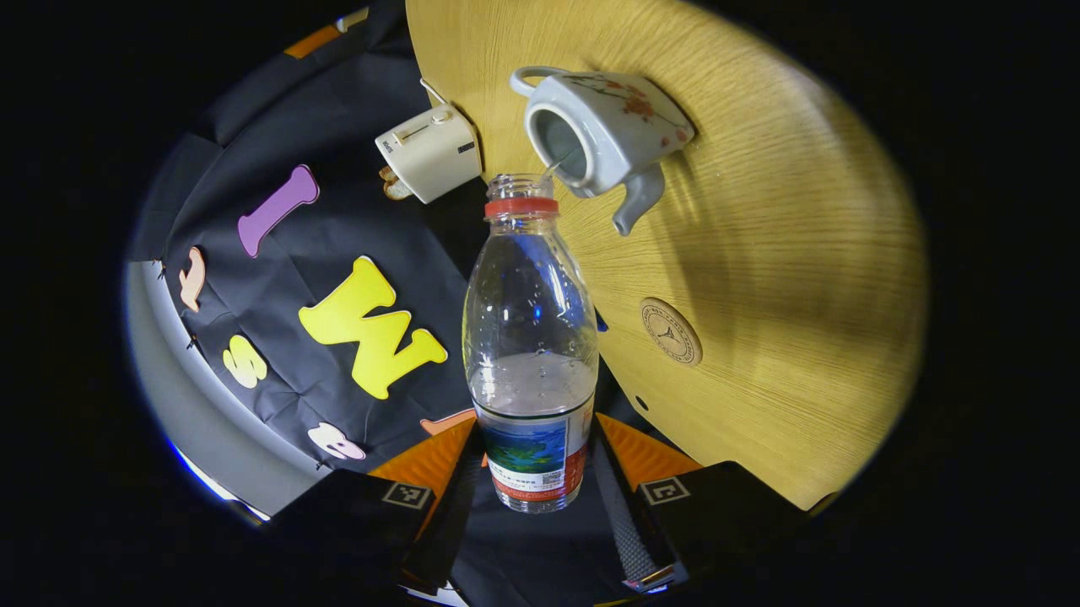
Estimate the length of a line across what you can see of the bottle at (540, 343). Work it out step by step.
Physical size ≈ 5.5 cm
Edge pixels: (462, 343), (597, 343)
Size in the image = 597 − 462 = 135 px
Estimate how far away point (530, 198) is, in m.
0.094
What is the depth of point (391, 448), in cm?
69.2
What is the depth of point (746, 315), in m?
0.157
